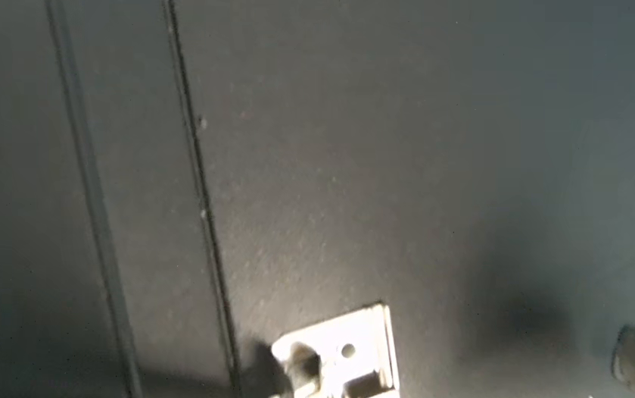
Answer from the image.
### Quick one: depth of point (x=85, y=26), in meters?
0.080 m.

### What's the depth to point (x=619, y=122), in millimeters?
142 mm or so.

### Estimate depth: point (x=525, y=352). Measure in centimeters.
It's roughly 13.0 cm from the lens.

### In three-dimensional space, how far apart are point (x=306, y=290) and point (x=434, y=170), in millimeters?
That's roughly 39 mm.

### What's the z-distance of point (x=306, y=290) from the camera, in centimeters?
Roughly 10.1 cm.

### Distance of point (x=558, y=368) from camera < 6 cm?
No

